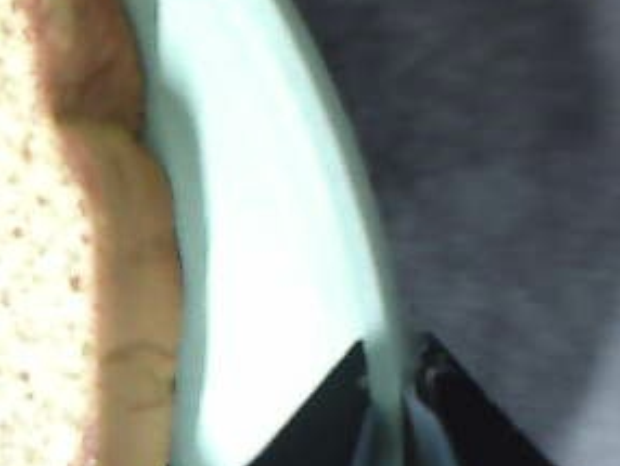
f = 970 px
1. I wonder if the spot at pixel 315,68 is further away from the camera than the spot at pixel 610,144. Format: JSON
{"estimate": false}
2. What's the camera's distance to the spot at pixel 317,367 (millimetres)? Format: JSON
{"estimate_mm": 153}
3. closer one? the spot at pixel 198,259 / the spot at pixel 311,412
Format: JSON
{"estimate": "spot at pixel 311,412"}
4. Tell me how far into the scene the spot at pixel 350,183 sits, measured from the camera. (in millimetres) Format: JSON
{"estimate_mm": 111}
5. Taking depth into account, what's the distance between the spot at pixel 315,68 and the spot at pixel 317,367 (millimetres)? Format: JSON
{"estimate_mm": 57}
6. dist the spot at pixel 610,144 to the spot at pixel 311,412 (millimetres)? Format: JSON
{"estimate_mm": 63}
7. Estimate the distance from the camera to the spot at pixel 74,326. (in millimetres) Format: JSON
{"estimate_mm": 154}
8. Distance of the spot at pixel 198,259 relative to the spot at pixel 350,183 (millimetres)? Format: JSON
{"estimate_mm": 59}
